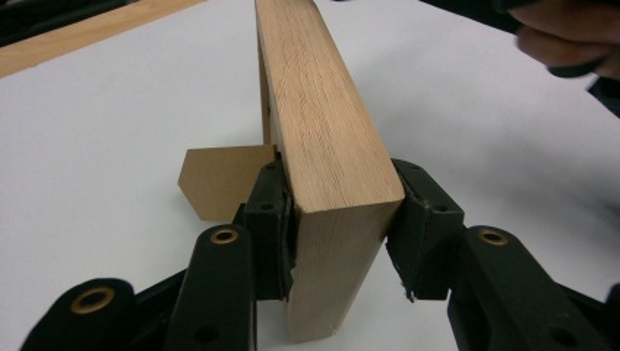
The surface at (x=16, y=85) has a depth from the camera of 27.5 cm.
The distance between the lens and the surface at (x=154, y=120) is 25.9 cm.
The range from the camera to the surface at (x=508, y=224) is 21.9 cm.
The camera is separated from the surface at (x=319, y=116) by 8.8 cm.
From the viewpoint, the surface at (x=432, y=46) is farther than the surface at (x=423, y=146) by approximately 10.1 cm.
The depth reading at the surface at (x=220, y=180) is 17.7 cm.
